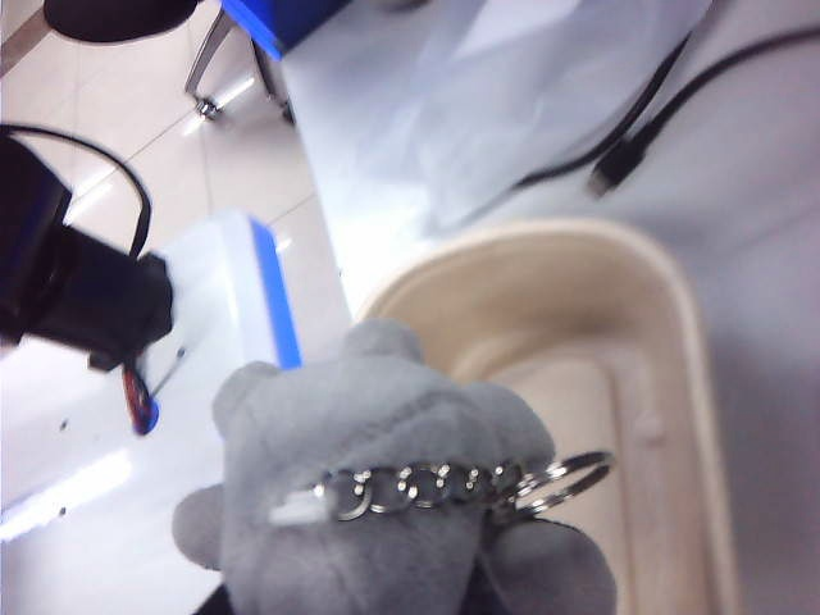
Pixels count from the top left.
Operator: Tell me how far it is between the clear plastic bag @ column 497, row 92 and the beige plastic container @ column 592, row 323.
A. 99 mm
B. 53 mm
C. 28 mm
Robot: A
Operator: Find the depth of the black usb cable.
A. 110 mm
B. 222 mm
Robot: B
